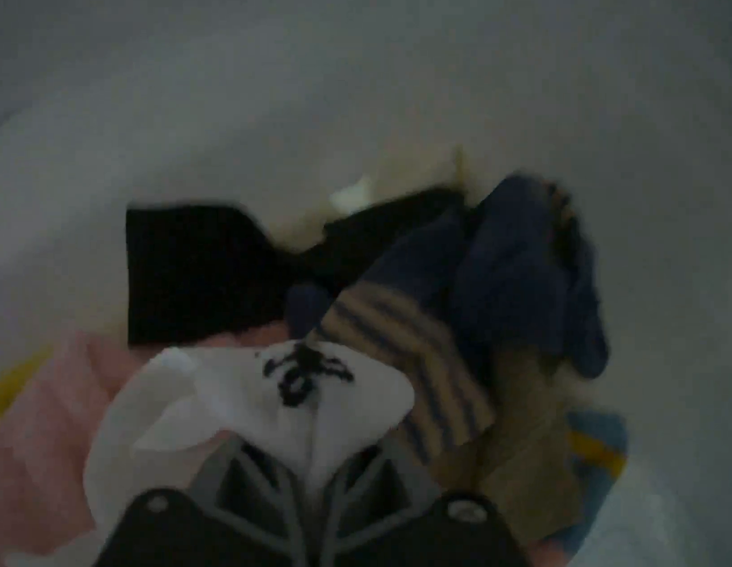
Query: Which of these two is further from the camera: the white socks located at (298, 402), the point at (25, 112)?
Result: Farther: the point at (25, 112)
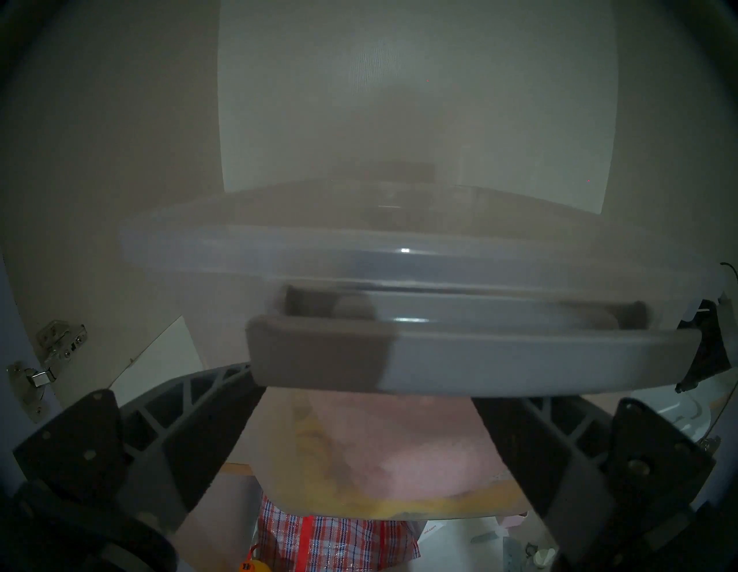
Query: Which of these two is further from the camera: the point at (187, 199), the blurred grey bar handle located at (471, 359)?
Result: Farther: the point at (187, 199)
